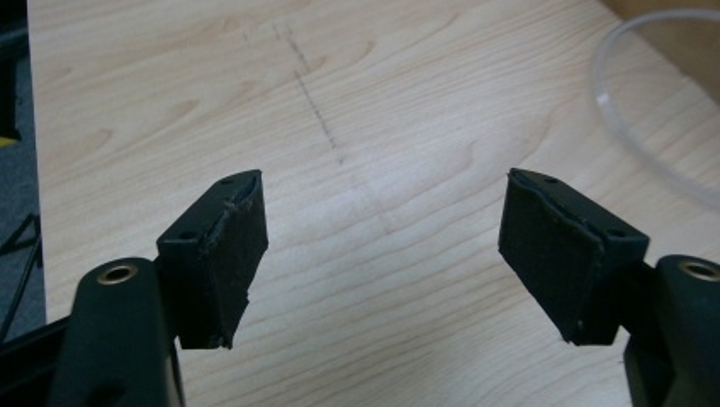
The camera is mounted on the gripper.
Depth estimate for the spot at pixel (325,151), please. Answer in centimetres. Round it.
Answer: About 20cm from the camera.
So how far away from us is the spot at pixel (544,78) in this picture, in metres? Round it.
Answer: Looks like 0.22m.
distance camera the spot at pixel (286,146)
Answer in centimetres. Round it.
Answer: It's 20cm away.
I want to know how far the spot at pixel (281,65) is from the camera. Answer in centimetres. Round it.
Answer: 23cm, roughly.
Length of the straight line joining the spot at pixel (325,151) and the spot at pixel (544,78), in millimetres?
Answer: Around 142mm, point to point.
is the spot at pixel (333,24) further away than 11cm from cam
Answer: Yes.
